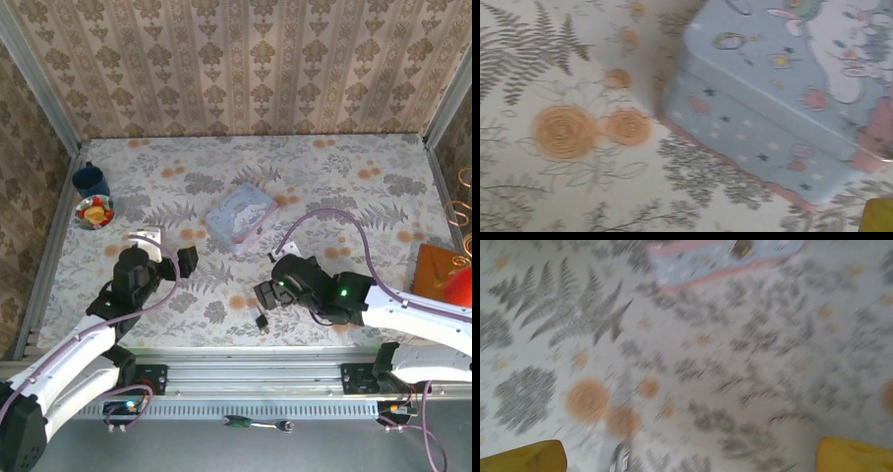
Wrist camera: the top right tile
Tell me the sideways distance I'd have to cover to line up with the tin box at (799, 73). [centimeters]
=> 8.4 centimeters to the right, more or less.
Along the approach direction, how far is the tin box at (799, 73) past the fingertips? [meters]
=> 0.136 meters ahead.
